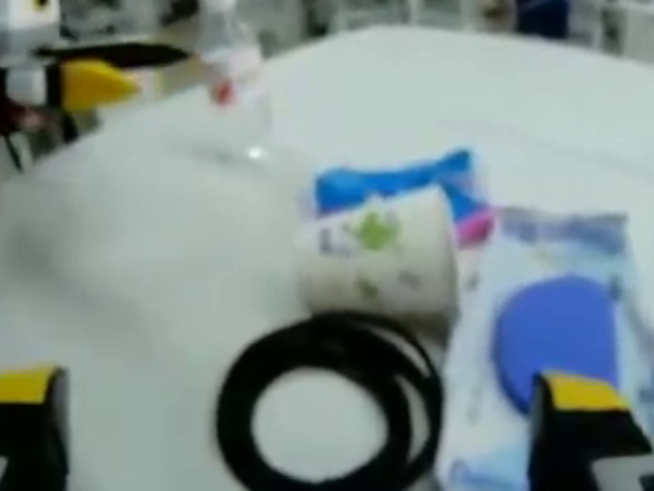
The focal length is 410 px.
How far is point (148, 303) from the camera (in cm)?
26.1
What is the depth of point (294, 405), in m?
0.183
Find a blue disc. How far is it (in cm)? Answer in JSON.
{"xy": [553, 325], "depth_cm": 17.9}
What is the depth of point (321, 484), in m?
0.139
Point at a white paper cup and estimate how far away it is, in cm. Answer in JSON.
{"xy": [382, 257], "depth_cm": 19.5}
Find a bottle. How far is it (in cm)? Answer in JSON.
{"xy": [229, 46], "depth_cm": 36.9}
